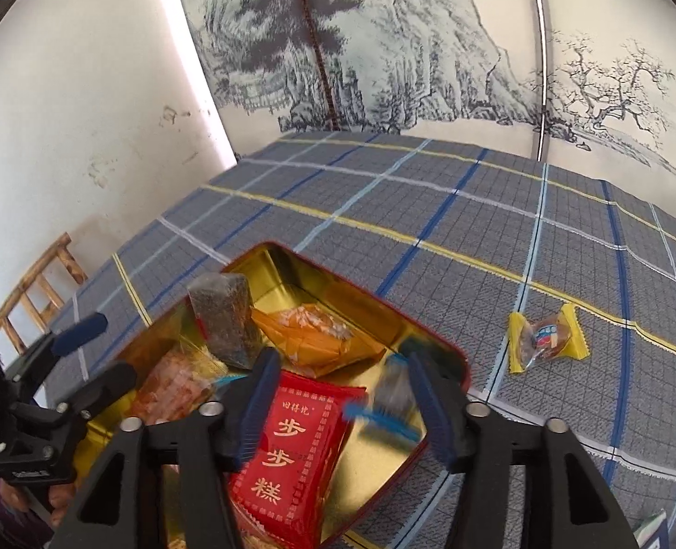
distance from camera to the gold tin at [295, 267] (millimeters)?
about 208 millimeters

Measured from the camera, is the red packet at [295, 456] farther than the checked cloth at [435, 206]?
no

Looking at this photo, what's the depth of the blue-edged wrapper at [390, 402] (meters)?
about 0.138 meters

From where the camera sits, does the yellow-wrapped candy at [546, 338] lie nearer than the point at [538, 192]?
yes

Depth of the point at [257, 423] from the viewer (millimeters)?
about 78 millimeters

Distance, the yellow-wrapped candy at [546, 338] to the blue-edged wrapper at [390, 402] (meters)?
about 0.105 meters

